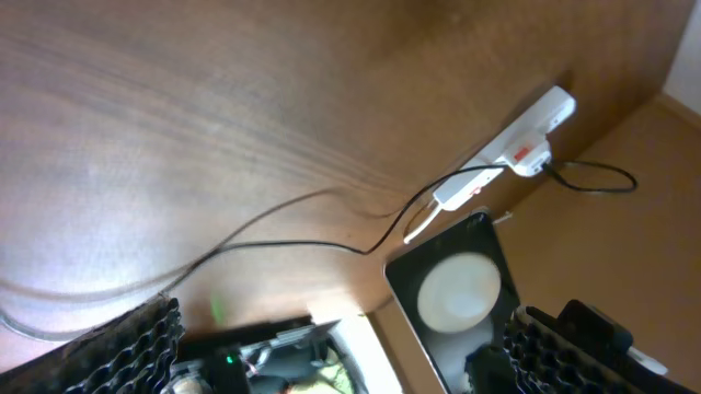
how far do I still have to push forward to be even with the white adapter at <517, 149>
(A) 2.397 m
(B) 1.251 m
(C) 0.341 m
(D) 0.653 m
(C) 0.341 m
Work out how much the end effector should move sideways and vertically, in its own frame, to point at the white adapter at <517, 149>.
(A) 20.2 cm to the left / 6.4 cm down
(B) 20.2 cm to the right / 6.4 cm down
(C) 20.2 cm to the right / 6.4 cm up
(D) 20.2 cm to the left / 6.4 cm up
(B) 20.2 cm to the right / 6.4 cm down
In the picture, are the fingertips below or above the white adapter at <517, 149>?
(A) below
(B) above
(A) below
